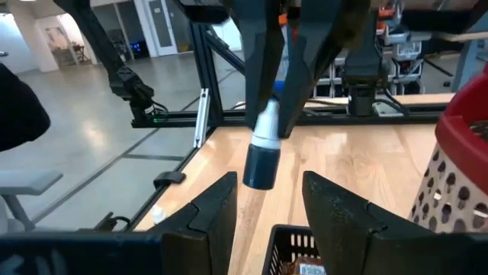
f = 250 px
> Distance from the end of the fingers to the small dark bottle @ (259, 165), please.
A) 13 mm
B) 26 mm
B) 26 mm
